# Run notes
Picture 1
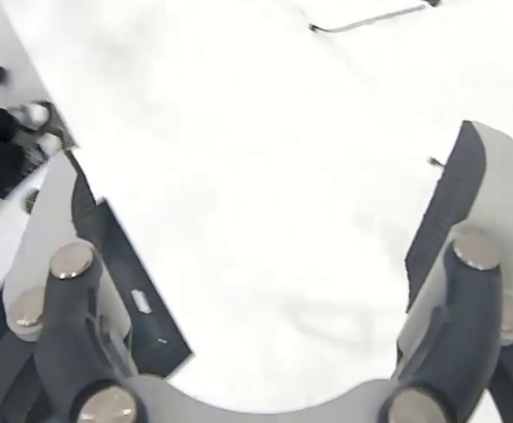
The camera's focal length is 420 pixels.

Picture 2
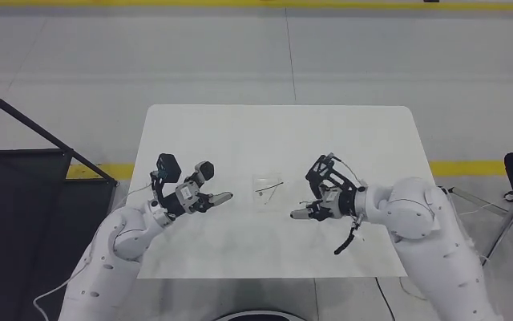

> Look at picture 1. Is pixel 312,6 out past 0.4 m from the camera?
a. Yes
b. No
b
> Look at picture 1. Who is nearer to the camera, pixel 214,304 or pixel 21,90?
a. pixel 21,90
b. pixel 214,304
b
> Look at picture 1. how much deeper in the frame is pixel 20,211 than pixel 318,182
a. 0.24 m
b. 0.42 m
b
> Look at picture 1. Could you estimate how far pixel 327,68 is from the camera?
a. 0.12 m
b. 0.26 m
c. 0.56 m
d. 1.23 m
b
